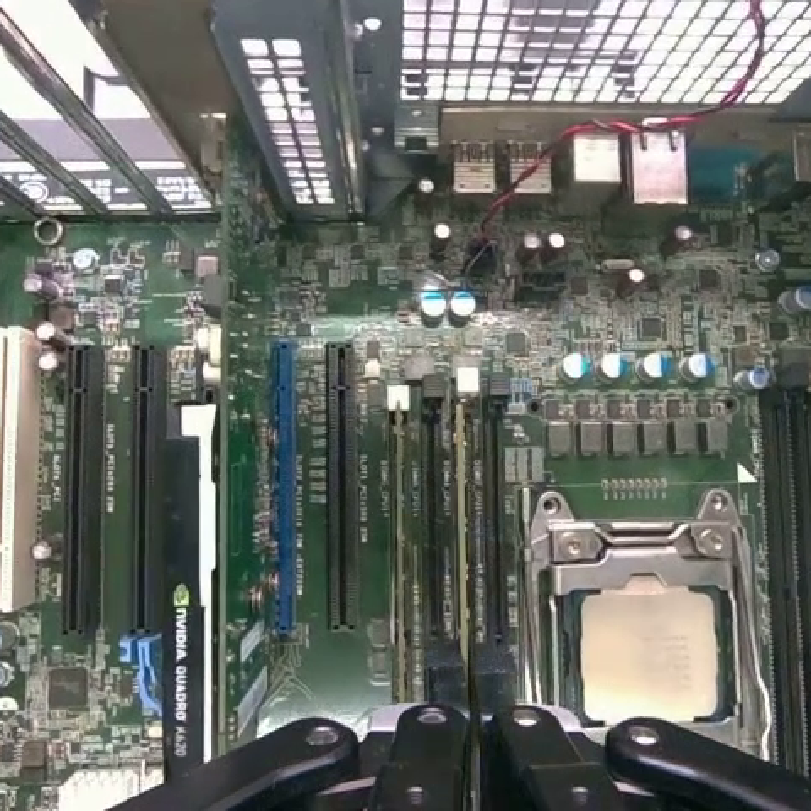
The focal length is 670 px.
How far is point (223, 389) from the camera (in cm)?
14.6
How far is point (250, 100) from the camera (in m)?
0.149
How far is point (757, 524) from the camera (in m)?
0.221
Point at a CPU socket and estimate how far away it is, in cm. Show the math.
Position in the image: (653, 632)
Edge pixels: (522, 623), (752, 623)
Span in pixels = 752 - 522 = 230 px
Physical span ≈ 7.5 cm
Depth = focal length · physical span / span in pixels = 670 · 7.5 / 230 = 21.8 cm
